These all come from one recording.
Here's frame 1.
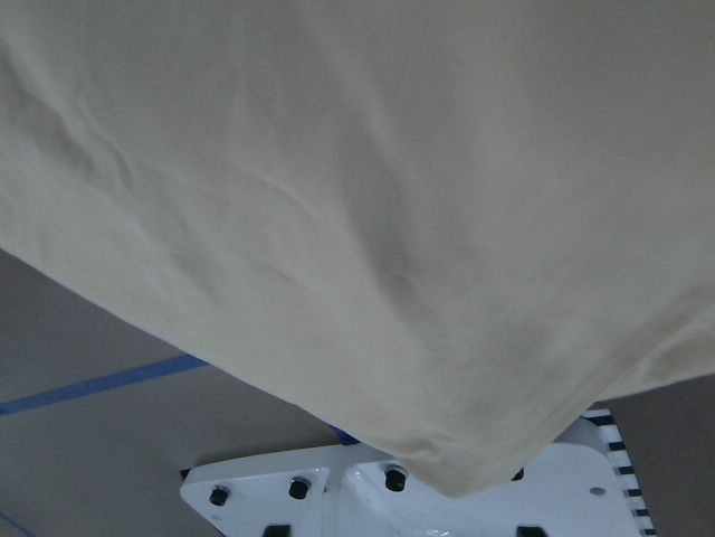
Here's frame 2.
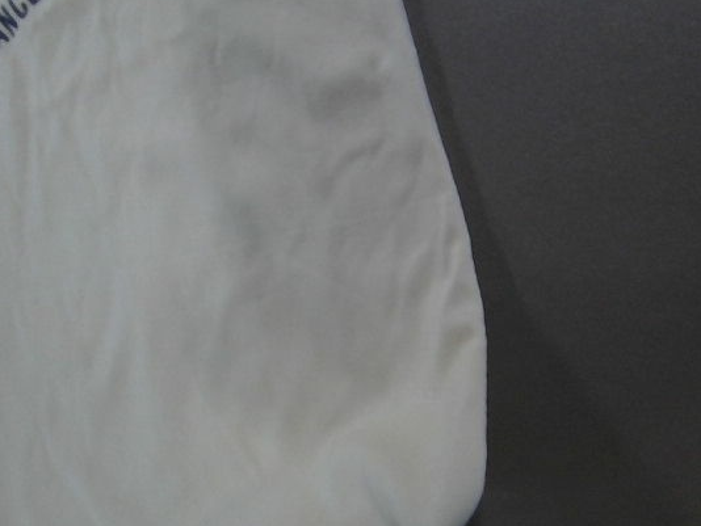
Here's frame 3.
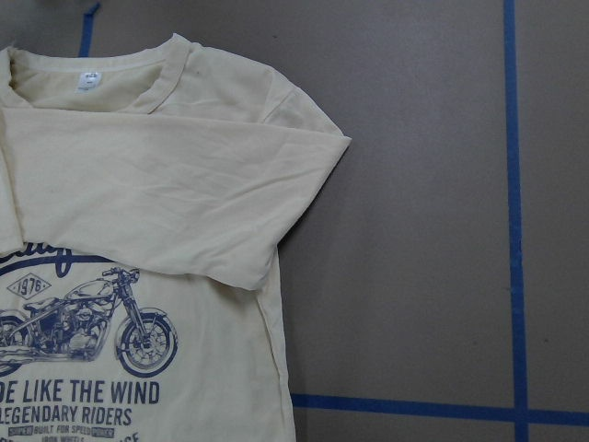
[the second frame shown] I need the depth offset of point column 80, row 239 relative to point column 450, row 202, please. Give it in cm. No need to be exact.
4 cm
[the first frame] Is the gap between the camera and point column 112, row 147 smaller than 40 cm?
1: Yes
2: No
1: Yes
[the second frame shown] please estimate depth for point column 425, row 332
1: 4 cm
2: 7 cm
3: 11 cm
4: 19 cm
4: 19 cm
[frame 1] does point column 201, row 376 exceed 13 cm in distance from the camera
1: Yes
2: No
1: Yes
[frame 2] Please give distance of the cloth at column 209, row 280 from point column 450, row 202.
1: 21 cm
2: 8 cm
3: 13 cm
2: 8 cm
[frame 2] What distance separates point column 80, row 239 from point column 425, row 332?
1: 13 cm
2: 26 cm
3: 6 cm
1: 13 cm
